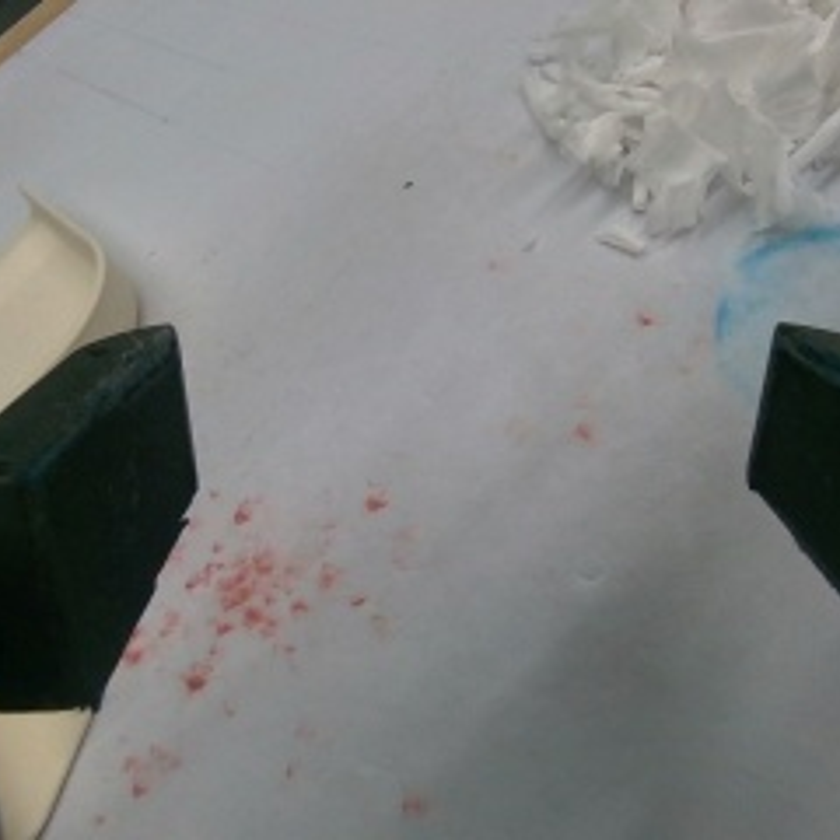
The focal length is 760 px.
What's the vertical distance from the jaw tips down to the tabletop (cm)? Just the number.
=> 4.8
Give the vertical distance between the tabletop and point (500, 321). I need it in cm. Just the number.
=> 0.0
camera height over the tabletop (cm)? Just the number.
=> 13.3
